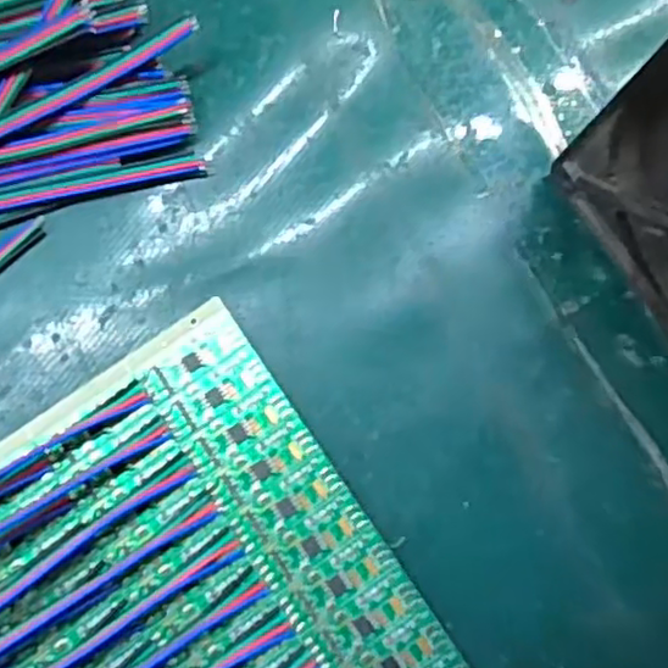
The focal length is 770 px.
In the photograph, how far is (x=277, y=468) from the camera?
0.219 meters

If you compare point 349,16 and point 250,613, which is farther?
point 349,16

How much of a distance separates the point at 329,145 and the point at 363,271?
0.134 feet

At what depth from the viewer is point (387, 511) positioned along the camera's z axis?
22.2 centimetres

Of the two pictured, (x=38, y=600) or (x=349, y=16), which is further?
(x=349, y=16)

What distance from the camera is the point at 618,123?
0.651 ft

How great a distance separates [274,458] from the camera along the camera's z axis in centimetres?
21.9

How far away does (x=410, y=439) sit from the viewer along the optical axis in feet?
0.741

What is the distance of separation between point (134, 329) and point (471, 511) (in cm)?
10.9

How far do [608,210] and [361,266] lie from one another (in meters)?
0.074

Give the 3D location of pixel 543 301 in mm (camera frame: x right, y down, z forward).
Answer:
(62, -10, 231)

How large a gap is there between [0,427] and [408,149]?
0.477ft

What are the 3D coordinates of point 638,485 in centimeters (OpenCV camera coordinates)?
(8.5, 4.2, 22.5)

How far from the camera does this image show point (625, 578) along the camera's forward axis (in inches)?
8.79

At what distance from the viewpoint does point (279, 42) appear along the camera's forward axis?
0.774 feet

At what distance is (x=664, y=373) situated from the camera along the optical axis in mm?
230

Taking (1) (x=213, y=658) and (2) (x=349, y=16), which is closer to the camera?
(1) (x=213, y=658)

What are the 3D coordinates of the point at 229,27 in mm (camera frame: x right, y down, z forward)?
(-33, -99, 239)

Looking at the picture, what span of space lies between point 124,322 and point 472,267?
104 mm

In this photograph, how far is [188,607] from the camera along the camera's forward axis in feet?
0.704

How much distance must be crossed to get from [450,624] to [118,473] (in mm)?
99
